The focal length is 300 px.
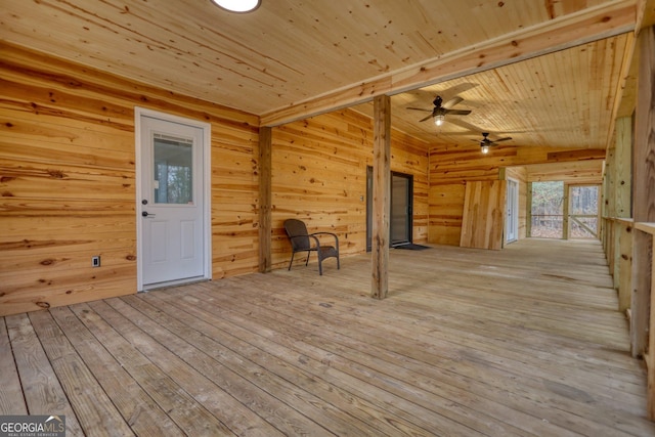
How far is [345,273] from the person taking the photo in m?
4.36

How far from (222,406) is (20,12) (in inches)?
120

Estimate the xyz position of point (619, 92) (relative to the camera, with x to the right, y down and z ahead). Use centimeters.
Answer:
(274, -118, 278)

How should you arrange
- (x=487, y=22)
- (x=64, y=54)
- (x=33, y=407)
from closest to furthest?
(x=33, y=407)
(x=487, y=22)
(x=64, y=54)

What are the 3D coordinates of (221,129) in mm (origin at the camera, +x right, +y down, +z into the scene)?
(-1453, -1222, 4074)

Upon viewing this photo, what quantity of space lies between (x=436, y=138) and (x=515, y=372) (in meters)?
6.52

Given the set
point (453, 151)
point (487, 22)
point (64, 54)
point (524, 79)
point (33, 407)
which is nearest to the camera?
point (33, 407)

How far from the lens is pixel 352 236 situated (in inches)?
238

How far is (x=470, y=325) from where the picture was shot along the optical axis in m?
2.40

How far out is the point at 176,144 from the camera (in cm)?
371

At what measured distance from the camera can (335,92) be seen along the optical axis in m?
3.58

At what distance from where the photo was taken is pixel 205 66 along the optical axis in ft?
9.64

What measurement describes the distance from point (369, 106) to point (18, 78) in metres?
4.51

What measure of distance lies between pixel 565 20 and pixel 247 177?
148 inches

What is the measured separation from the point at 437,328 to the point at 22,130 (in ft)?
13.1

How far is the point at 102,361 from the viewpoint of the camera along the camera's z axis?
1825mm

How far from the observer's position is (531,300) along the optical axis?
307 centimetres

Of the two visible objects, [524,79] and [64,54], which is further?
[524,79]

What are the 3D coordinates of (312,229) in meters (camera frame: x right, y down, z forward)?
(-0.26, 0.20, 5.25)

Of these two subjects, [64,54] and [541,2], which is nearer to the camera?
[541,2]

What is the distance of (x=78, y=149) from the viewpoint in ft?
9.68

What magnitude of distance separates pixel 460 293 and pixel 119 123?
4.18 meters

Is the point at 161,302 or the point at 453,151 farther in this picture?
the point at 453,151
